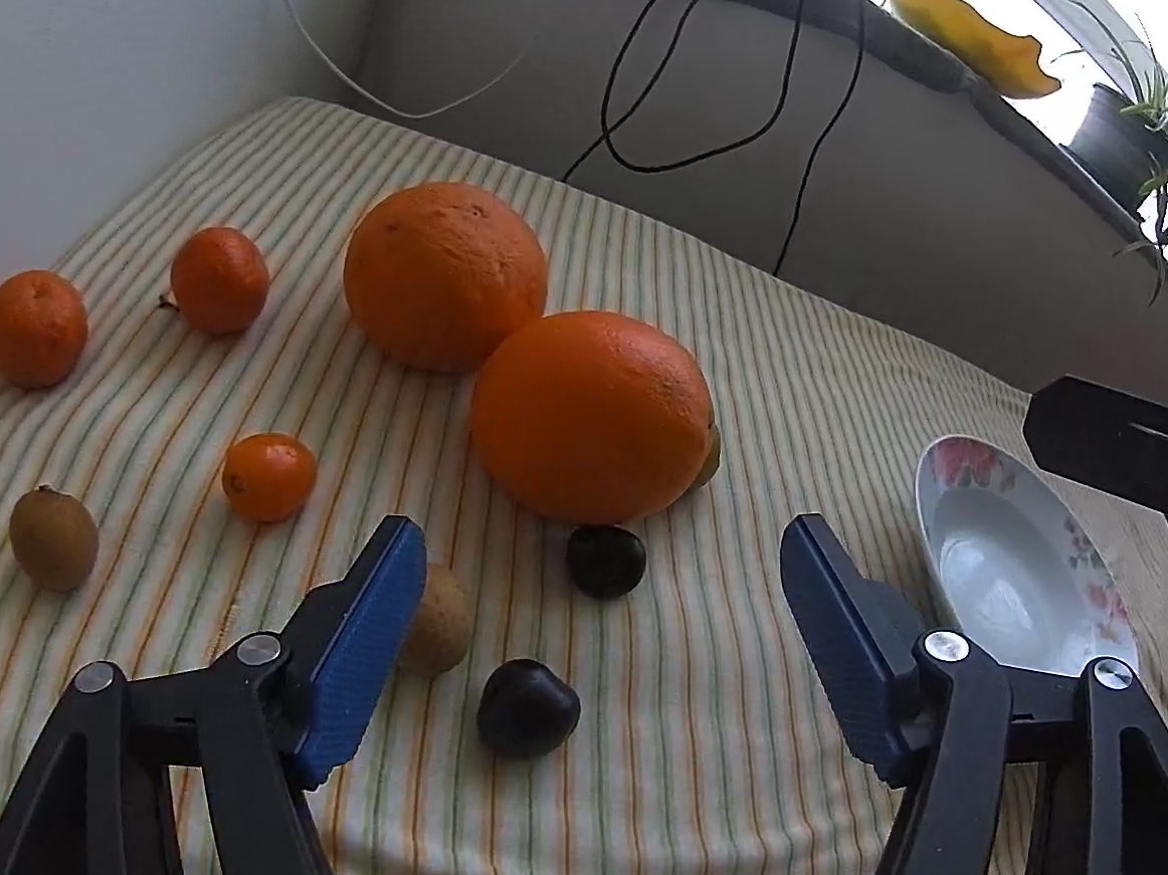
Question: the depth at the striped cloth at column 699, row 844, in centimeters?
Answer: 12.5cm.

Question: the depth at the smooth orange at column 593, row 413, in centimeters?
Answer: 16.2cm.

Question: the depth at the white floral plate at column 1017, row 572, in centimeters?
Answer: 26.0cm.

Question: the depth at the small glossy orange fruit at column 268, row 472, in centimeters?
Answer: 14.2cm.

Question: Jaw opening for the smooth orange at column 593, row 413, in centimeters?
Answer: My estimate is 6.9cm.

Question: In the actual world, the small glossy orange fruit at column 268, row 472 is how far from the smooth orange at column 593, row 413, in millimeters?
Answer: About 88mm.

